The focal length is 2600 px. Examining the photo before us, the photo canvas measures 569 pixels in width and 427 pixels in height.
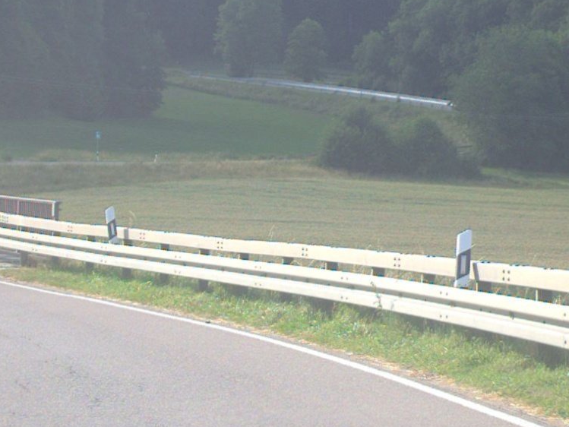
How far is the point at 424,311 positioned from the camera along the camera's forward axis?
24220 mm

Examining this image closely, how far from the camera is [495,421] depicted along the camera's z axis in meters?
17.5

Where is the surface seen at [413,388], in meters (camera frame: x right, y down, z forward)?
(1.03, 1.38, 20.63)

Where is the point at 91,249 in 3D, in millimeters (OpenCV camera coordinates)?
(-2991, 558, 40383)

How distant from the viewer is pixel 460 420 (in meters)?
17.6

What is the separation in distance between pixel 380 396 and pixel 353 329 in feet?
21.9

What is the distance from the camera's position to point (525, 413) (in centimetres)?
1809

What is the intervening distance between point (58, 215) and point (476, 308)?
25.2 metres

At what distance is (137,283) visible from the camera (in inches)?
1472

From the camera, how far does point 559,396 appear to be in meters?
18.7

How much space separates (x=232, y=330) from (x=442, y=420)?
37.4ft

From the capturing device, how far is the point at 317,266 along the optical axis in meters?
30.3

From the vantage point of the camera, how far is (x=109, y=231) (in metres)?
40.0

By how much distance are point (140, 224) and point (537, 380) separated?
18.5 meters

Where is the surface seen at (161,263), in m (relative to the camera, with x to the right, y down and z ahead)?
(-1.72, 0.69, 36.36)

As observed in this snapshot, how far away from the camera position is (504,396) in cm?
1959
